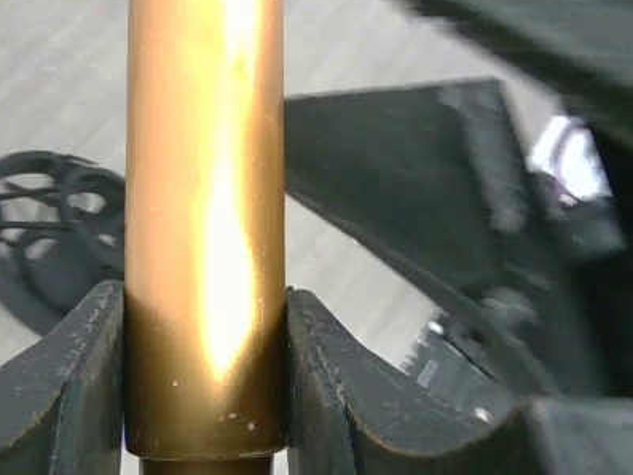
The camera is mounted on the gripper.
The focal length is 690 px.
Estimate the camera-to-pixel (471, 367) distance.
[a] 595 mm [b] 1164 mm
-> a
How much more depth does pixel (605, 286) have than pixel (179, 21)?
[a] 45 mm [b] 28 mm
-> a
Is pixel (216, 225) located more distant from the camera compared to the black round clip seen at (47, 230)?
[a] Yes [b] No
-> b
